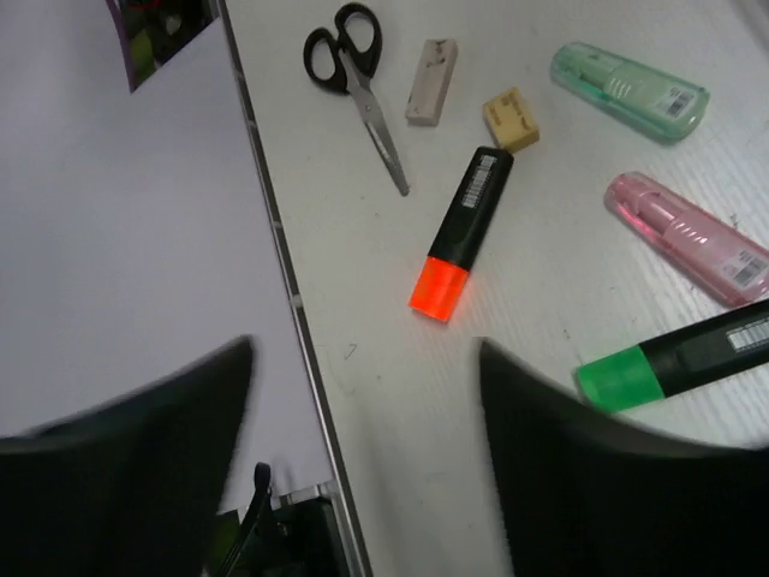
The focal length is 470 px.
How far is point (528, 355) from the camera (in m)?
0.258
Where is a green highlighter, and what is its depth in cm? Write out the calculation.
Pixel: (650, 99)
Edges: (552, 64), (700, 121)
Size in pixels = √((700 - 552)² + (121 - 64)²) = 159 px
Real size ≈ 8.5 cm
Distance from the camera = focal length × real size / size in pixels = 470 × 8.5 / 159 = 25.1 cm
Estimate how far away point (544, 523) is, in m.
0.088
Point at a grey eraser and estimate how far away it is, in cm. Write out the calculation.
Pixel: (439, 54)
Edges: (420, 123), (443, 40)
Size in pixels = √((443 - 420)² + (123 - 40)²) = 86 px
Real size ≈ 5.6 cm
Distance from the camera = focal length × real size / size in pixels = 470 × 5.6 / 86 = 30.6 cm
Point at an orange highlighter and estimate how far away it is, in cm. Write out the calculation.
Pixel: (458, 243)
Edges: (427, 315), (496, 149)
Size in pixels = √((496 - 427)² + (315 - 149)²) = 180 px
Real size ≈ 10.5 cm
Distance from the camera = focal length × real size / size in pixels = 470 × 10.5 / 180 = 27.4 cm
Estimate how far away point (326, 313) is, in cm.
32.2
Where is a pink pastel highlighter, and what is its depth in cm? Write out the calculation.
Pixel: (722, 261)
Edges: (673, 261), (704, 212)
Size in pixels = √((704 - 673)² + (261 - 212)²) = 58 px
Real size ≈ 2.7 cm
Distance from the camera = focal length × real size / size in pixels = 470 × 2.7 / 58 = 21.9 cm
